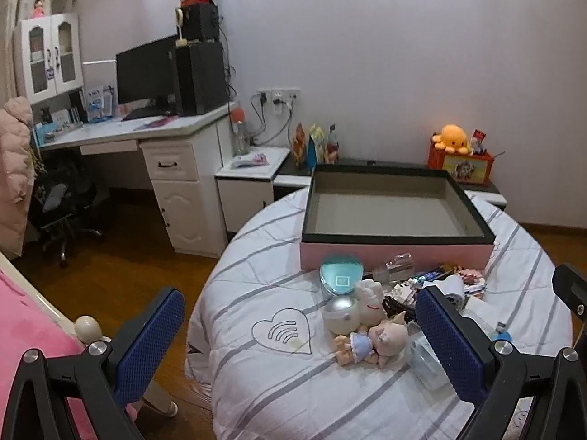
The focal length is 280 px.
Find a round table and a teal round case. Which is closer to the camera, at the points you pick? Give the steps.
Round table: pixel (286, 398), depth ≈ 22.3 cm
Teal round case: pixel (341, 277), depth ≈ 32.5 cm
Depths: 22.3 < 32.5
Closer to the camera: round table
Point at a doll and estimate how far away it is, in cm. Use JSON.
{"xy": [372, 341], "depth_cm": 25.3}
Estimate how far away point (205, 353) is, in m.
0.384
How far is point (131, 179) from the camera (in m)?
2.065
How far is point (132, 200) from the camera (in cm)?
208.5
